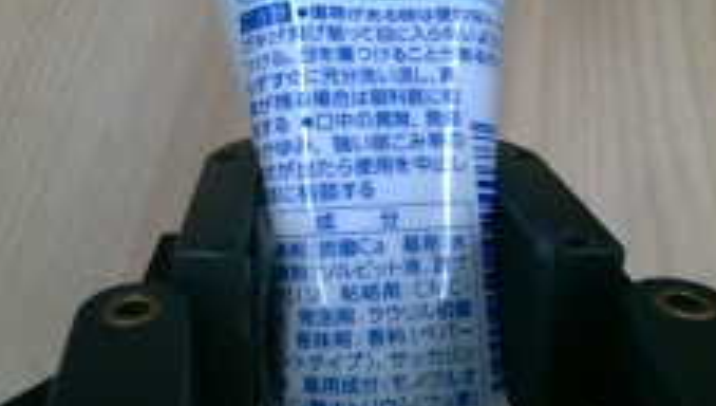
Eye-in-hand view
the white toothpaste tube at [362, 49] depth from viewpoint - 0.080 metres.
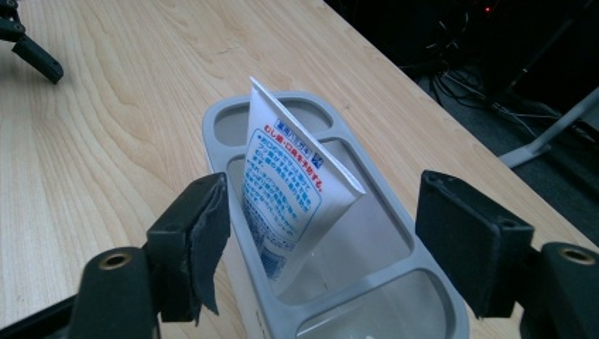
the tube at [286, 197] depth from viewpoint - 0.124 metres.
